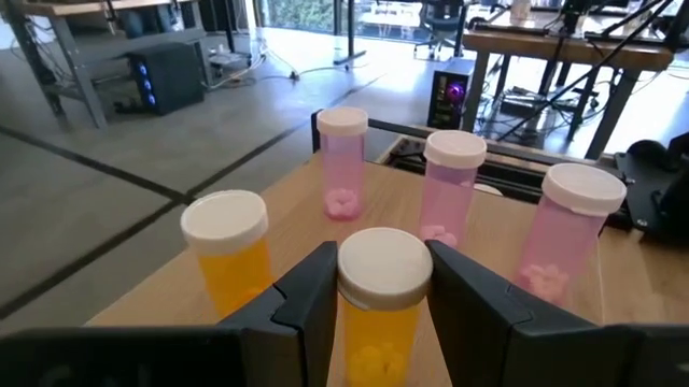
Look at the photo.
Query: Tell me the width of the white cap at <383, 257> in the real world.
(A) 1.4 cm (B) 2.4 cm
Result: B
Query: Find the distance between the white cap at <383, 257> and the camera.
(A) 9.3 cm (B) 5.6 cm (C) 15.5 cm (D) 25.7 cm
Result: A
